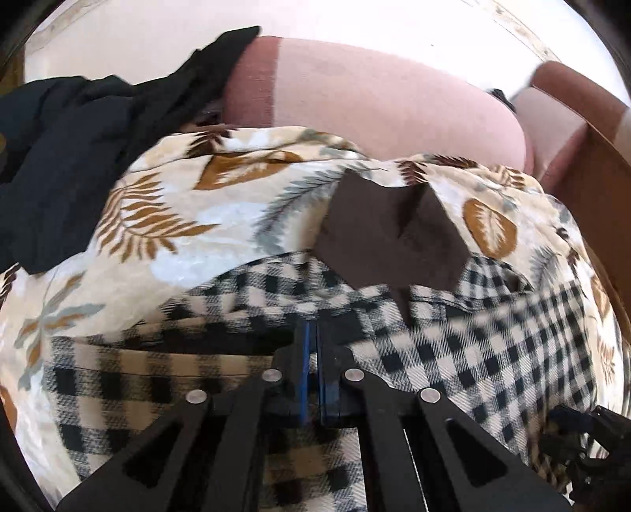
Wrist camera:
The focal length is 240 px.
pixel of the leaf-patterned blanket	(177, 205)
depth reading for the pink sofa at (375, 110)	14.1 inches
